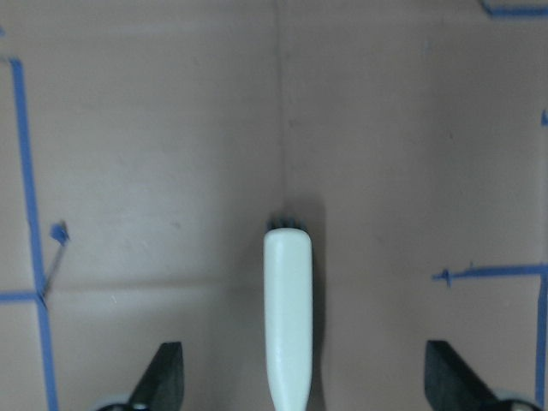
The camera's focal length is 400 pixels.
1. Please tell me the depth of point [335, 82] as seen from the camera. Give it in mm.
About 389 millimetres.
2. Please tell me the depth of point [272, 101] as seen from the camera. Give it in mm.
About 389 millimetres.
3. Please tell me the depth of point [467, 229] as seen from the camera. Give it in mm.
About 403 millimetres.
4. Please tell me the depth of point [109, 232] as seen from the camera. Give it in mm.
About 394 millimetres.
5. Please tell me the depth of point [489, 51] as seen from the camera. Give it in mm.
About 391 millimetres.
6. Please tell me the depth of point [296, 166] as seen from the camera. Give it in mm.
About 394 millimetres.
